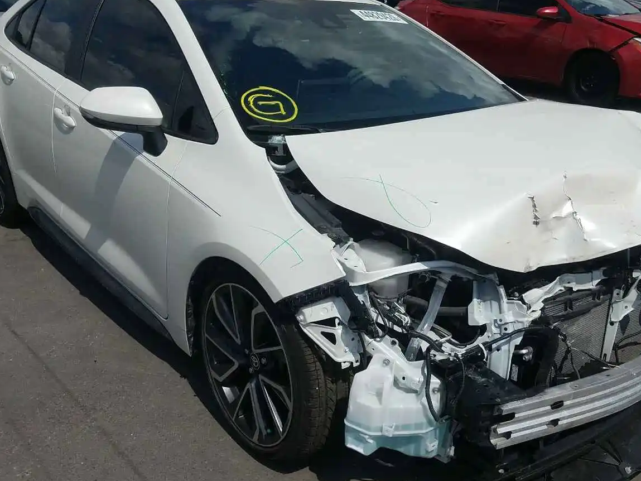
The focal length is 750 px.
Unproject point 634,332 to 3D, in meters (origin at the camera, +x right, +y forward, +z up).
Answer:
(1.26, 2.96, -0.37)

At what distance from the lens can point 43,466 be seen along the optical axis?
2.98 meters

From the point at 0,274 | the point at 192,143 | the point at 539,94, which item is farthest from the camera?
the point at 539,94

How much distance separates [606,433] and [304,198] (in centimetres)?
137

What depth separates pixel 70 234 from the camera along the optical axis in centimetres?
403

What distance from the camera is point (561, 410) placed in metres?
2.39

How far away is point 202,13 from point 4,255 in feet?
7.94

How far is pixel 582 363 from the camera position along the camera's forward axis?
272 cm

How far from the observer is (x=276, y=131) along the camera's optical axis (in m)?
3.03

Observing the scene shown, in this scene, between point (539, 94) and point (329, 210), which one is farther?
point (539, 94)

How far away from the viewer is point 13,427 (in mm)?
3218

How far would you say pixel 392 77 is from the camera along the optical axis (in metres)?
3.60

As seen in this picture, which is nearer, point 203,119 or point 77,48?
point 203,119

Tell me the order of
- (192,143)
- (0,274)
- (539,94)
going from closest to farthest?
(192,143)
(0,274)
(539,94)

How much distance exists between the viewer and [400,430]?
2435 millimetres

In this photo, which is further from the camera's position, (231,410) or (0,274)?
(0,274)

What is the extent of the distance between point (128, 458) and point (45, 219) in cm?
187

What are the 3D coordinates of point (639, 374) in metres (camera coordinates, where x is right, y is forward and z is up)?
(1.11, 2.56, -0.47)

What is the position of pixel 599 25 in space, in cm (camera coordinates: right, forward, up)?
(355, 934, 273)

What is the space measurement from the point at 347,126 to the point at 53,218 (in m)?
1.95

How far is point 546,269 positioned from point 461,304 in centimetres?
32

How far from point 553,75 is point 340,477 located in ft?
27.1

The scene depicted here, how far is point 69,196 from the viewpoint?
3.95m
